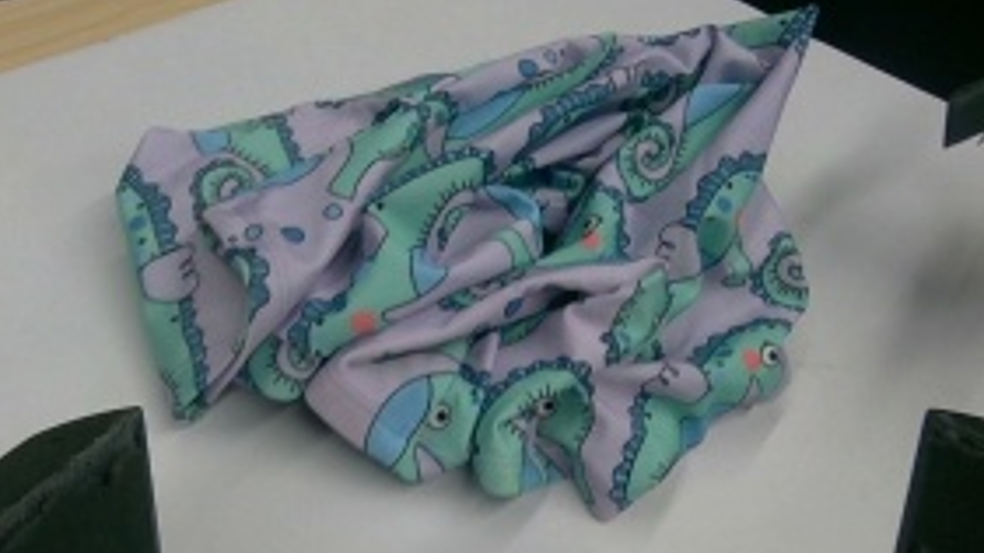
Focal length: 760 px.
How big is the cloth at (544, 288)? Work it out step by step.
True size ≈ 24.8 cm
Edge pixels: (158, 373), (791, 235)
Size in the image = sqrt((791 - 158)^2 + (373 - 235)^2) = 648 px
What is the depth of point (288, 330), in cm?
24.6
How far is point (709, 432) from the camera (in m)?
0.306
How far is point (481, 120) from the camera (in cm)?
29.8
